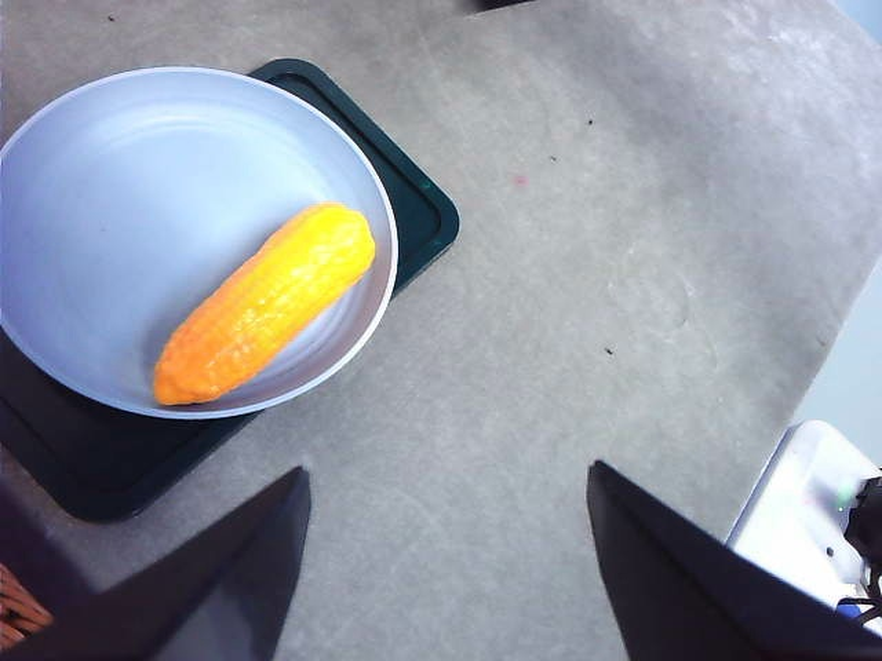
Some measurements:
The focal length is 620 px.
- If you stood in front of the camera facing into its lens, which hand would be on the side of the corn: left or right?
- right
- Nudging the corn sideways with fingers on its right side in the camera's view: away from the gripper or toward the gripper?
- away from the gripper
